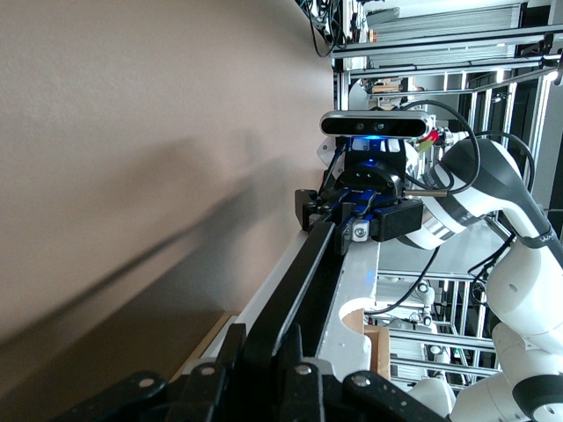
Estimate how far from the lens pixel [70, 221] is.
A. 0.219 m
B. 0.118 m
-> A.
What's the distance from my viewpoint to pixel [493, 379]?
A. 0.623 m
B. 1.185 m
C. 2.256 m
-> A.
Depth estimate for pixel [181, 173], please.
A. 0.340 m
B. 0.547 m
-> A.
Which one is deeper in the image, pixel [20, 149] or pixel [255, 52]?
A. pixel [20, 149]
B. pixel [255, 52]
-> B.
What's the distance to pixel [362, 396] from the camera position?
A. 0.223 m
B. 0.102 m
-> B.
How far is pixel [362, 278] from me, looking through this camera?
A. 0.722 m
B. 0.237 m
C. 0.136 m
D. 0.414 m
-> B.
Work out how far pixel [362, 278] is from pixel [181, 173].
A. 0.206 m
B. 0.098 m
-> A.
